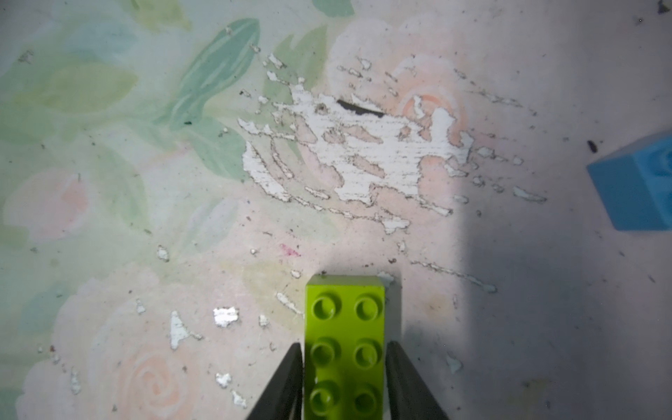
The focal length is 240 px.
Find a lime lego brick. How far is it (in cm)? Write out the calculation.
Location: (344, 299)
Edges: (305, 347), (383, 348)
Span in pixels = √((383 - 305)² + (348 - 347)²) = 78 px
Real span ≈ 2.9 cm
Distance from the camera = focal length × real span / span in pixels = 240 × 2.9 / 78 = 8.9 cm
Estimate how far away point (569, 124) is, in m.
0.12
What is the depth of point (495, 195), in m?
0.11
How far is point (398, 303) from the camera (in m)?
0.11
